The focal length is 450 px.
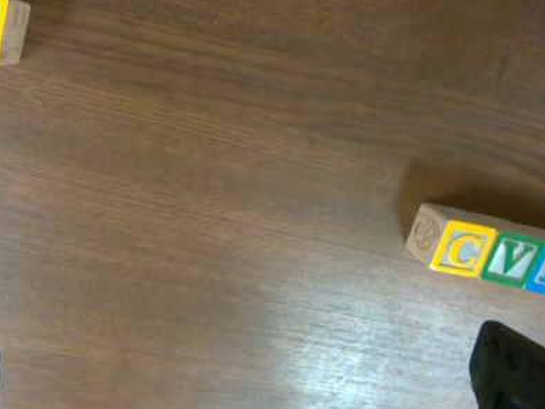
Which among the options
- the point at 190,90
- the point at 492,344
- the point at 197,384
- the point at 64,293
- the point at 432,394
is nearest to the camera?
the point at 492,344

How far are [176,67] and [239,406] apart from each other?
223 mm

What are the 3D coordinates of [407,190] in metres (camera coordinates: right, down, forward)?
(0.078, -0.008, 0.276)

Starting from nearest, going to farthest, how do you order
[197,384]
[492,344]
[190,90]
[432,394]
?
[492,344] → [190,90] → [197,384] → [432,394]

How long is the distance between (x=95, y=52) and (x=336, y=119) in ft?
0.434

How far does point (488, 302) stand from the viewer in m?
0.313

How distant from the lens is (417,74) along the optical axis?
254 mm

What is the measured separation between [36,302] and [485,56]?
11.45 inches

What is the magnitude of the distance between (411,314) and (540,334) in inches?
3.75

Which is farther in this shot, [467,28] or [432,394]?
[432,394]

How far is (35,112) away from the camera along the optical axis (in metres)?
0.223

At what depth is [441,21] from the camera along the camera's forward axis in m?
0.247

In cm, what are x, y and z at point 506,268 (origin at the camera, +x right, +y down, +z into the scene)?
(13.0, 3.6, 26.9)

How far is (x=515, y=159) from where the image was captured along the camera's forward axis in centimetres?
28.2

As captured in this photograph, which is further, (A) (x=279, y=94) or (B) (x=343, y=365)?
(B) (x=343, y=365)

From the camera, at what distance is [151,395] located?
11.49 inches

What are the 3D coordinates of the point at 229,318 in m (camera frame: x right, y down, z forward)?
(-0.028, 0.071, 0.283)

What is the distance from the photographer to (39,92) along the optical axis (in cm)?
22.0

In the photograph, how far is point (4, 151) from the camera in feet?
0.741

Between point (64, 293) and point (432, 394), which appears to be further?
point (432, 394)

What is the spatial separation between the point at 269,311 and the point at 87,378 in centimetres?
12.5

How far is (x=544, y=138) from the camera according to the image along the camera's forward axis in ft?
0.922

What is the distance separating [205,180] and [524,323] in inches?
9.31
